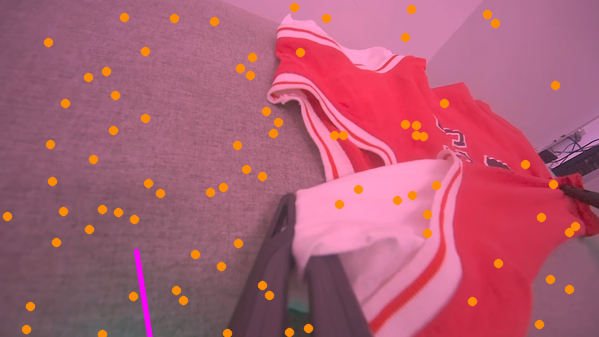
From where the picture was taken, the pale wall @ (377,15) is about 18.7 inches away.
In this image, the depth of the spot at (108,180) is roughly 3.4 inches.
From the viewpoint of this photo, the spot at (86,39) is 4.7 inches away.
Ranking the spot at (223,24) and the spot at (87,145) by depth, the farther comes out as the spot at (223,24).
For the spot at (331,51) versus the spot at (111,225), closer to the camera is the spot at (111,225).
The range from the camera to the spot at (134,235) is 3.1 inches.
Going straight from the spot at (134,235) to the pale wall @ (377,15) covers 22.5 inches.
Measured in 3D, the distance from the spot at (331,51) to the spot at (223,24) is 3.7 inches.
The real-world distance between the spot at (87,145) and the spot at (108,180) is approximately 0.7 inches.
